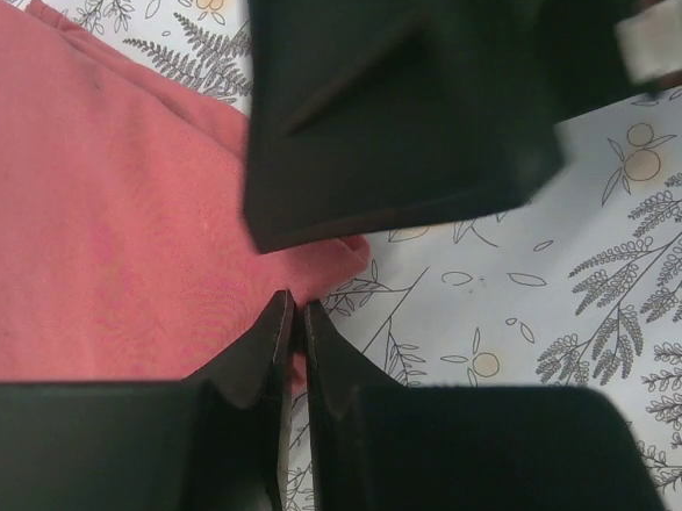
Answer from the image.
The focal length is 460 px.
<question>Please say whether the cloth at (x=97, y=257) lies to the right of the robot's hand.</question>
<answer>no</answer>
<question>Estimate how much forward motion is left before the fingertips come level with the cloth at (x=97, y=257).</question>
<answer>3.3 centimetres</answer>
